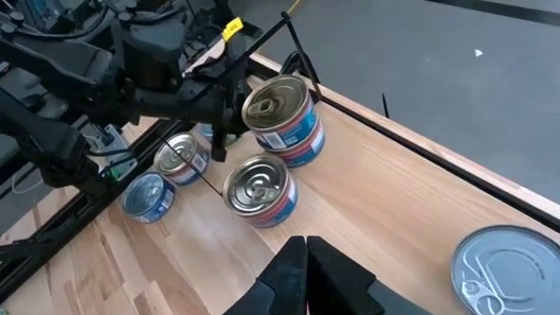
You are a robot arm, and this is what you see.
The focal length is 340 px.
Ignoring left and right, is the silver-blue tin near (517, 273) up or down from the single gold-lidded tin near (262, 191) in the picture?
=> down
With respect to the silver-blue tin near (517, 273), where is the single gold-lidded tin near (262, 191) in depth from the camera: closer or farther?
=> farther
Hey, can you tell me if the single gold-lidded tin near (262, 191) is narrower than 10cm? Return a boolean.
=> true
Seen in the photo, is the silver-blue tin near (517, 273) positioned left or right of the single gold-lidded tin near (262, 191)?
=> right
